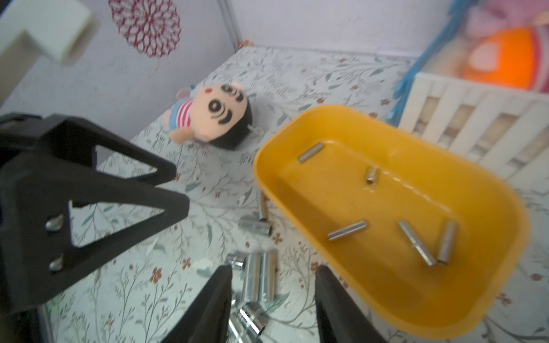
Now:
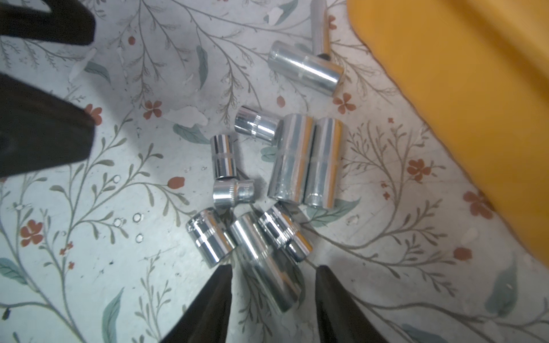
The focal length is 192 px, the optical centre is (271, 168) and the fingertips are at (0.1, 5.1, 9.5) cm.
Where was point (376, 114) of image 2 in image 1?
[292, 241]
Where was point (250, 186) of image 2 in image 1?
[234, 297]
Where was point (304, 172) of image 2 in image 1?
[257, 283]
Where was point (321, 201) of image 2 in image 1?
[265, 298]
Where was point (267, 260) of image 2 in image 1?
[244, 336]
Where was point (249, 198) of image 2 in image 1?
[234, 304]
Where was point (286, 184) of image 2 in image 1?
[249, 292]
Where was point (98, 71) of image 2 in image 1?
[160, 248]
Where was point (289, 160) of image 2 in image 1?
[249, 279]
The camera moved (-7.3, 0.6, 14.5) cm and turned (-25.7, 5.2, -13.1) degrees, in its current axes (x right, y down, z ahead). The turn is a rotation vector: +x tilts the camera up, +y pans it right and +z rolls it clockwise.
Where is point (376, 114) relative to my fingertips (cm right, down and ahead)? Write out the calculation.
In image 1: (292, 241)
Lens distortion: small
Without the rotation = (292, 241) rotated by (25.7, -5.2, 13.1) degrees = (267, 153)
Parallax in x = 267 − 376 = -109 px
Pixels from centre = 267 − 271 = -4 px
Depth = (focal length × move right − pixels from centre × move ahead) ÷ parallax = (192 × (-7.3) − (-4) × 14.5) ÷ (-109) = (-1401.6 − (-58)) ÷ (-109) = -1343.6 ÷ (-109) = 12.3 cm
Right of the camera ≈ 6.7 cm
Down from the camera ≈ -3.2 cm
From the fingertips = (right, down, depth) − fingertips = (6.7, -3.2, 12.3) − (0.1, 5.1, 9.5) = (6.6, -8.3, 2.8) cm
Would closing now pinch that exact spot? no
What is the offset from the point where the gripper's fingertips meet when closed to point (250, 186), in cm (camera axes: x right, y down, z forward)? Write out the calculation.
In image 1: (234, 297)
Lens distortion: small
Without the rotation = (234, 297) rotated by (25.7, -5.2, 13.1) degrees = (207, 186)
Parallax in x = 207 − 250 = -43 px
Pixels from centre = 207 − 271 = -64 px
Depth = (focal length × move right − pixels from centre × move ahead) ÷ parallax = (192 × (-7.3) − (-64) × 14.5) ÷ (-43) = (-1401.6 − (-928)) ÷ (-43) = -473.6 ÷ (-43) = 11.0 cm
Right of the camera = (x − centre x) × depth ÷ focal length = (250 − 271) × 11.0 ÷ 192 = -1.2 cm
Down from the camera = (y − centre y) × depth ÷ focal length = (186 − 168) × 11.0 ÷ 192 = 1.0 cm
From the fingertips = (right, down, depth) − fingertips = (-1.2, 1.0, 11.0) − (0.1, 5.1, 9.5) = (-1.3, -4.1, 1.5) cm
Would closing now pinch that exact spot? no
